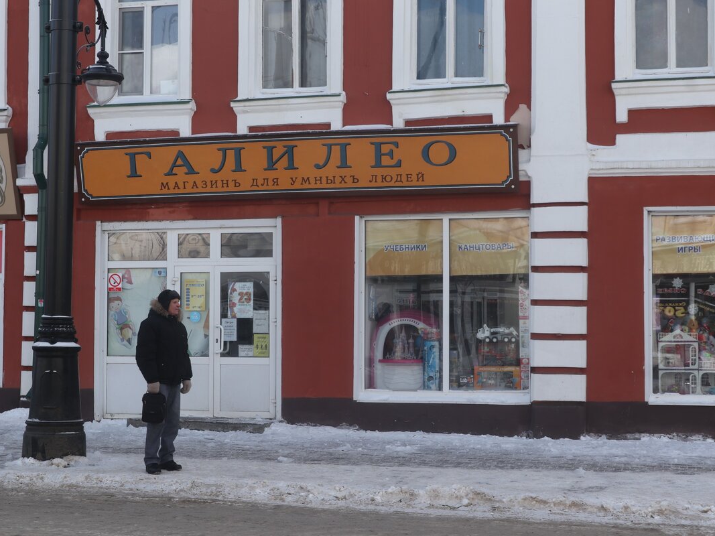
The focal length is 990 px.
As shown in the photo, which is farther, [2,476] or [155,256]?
[155,256]

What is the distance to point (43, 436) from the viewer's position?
32.0 feet

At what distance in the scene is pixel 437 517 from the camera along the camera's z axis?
7733 millimetres

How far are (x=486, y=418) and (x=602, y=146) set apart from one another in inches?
141

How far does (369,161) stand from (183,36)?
313cm

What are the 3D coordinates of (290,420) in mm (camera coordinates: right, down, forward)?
(-855, 1944, 12695)

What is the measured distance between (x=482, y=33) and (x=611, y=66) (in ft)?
5.46

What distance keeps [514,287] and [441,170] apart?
171cm

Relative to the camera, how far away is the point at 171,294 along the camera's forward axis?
31.2 feet

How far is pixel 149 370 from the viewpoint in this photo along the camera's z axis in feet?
30.3

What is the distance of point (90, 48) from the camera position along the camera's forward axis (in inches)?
532

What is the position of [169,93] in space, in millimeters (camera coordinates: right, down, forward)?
(-2526, -2350, 13412)

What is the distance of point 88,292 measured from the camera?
1346 centimetres

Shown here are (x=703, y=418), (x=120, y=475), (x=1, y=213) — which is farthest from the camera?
(x=1, y=213)

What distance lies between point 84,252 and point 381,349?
14.0 ft

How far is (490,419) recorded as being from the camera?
12.2 m

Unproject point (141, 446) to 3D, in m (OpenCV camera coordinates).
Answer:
(-2.47, 2.04, 11.39)

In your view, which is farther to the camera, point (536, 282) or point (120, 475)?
point (536, 282)

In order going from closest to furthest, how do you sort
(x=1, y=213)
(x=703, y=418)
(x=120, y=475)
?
(x=120, y=475), (x=703, y=418), (x=1, y=213)

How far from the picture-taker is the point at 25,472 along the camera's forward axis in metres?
9.31

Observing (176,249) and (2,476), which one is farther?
(176,249)

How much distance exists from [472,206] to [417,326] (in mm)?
1690

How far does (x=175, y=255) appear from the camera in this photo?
13396 millimetres
